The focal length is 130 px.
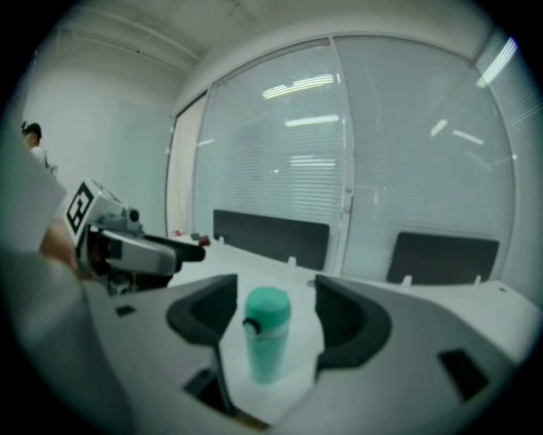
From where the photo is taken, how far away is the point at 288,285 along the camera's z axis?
488mm

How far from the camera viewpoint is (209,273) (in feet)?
1.694

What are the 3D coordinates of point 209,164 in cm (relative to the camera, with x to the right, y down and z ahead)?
(-55.4, -42.3, 98.2)

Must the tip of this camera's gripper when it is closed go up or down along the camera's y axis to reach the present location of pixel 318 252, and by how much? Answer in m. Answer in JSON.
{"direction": "down", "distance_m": 0.133}

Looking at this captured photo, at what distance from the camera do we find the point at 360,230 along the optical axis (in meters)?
0.522

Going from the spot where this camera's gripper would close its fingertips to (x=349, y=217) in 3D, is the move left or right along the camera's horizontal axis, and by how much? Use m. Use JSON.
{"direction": "right", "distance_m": 0.354}

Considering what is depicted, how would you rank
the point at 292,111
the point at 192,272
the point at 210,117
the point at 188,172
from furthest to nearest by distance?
the point at 188,172 > the point at 210,117 > the point at 292,111 > the point at 192,272

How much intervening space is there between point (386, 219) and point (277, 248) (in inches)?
21.95

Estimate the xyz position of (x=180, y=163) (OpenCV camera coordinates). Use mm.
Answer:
(-1616, -869, 1826)

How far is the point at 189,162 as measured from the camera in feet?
5.805

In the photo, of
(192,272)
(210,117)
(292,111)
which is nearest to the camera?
(192,272)

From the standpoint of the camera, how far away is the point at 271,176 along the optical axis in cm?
71.8

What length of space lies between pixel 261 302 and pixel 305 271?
0.536 metres

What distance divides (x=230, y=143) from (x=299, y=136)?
53.1cm

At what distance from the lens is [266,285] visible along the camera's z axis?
1.582 ft

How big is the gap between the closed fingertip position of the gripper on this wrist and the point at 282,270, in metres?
0.546

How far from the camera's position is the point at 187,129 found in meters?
1.486

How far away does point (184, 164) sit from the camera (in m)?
1.830

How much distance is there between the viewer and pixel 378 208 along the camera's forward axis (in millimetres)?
478

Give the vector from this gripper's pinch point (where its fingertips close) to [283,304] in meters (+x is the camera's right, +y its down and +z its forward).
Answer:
(0.018, 0.049, 0.019)

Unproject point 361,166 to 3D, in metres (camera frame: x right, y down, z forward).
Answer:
(0.405, -0.221, 0.500)

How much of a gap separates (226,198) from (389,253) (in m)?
1.035

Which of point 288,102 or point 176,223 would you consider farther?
point 176,223

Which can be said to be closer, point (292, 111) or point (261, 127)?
point (292, 111)

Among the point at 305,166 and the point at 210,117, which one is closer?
the point at 305,166

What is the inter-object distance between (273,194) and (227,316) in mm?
671

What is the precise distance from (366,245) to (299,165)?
1.684 feet
